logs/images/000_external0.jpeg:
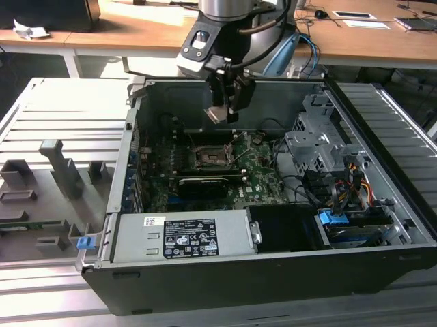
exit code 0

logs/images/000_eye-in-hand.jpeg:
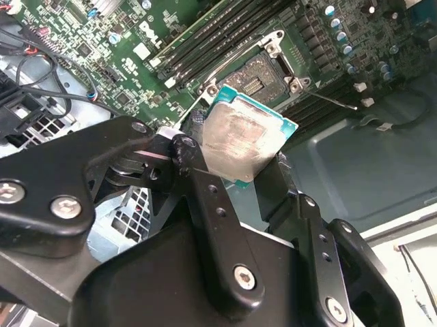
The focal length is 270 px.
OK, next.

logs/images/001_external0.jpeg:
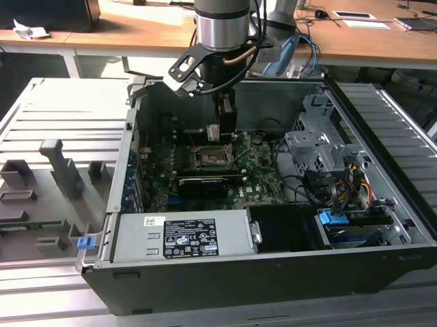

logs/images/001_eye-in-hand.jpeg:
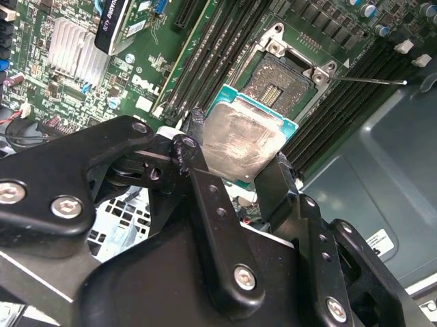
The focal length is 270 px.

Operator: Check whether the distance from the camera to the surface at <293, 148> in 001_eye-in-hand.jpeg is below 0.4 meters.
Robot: Yep
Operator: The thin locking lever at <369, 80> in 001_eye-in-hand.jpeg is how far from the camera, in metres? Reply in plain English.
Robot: It's roughly 0.223 meters from the lens.
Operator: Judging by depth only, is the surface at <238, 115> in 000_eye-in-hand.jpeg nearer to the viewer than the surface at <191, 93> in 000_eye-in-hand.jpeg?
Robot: Yep
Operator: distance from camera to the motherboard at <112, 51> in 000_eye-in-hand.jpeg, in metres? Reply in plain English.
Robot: About 0.265 meters.
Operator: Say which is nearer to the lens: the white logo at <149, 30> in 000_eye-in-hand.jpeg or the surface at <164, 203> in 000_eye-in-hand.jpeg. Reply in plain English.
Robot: The surface at <164, 203> in 000_eye-in-hand.jpeg is closer to the camera.
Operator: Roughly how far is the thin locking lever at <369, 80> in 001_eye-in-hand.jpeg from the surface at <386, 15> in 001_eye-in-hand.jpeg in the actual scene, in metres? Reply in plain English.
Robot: About 0.048 meters.
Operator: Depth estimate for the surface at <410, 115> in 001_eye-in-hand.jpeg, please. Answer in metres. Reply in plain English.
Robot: The surface at <410, 115> in 001_eye-in-hand.jpeg sits about 0.217 meters away.
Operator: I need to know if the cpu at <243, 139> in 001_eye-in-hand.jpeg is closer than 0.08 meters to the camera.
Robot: Nope
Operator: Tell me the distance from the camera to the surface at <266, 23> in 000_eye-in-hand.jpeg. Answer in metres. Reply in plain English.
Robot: It's 0.246 meters away.
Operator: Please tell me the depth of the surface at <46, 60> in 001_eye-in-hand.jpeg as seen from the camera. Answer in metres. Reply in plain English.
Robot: It's roughly 0.232 meters from the lens.
